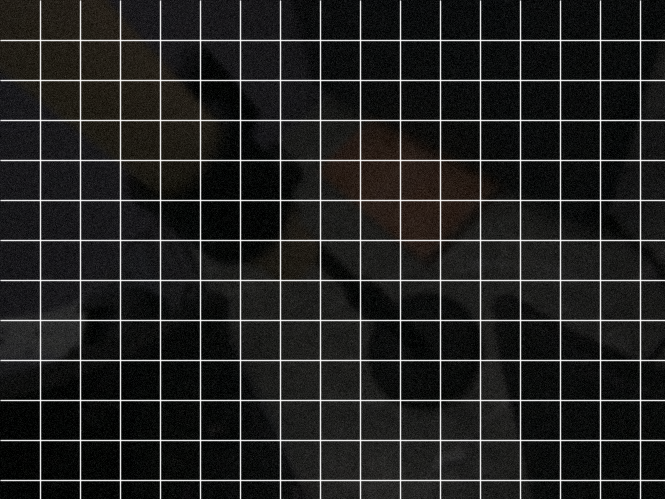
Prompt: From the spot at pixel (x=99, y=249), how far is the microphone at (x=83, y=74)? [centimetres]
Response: 66.6

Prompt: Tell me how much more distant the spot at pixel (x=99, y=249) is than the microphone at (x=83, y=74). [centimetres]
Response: 59.9

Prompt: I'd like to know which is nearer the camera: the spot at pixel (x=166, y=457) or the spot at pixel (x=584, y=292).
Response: spot at pixel (x=166, y=457)

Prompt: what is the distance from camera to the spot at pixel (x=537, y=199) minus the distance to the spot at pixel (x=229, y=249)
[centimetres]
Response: 24.6

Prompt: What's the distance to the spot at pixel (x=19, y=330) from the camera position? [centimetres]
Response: 42.3

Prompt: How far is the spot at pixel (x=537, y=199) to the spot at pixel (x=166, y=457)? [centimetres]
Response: 39.0

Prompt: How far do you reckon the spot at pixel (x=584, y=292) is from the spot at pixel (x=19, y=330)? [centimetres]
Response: 49.8

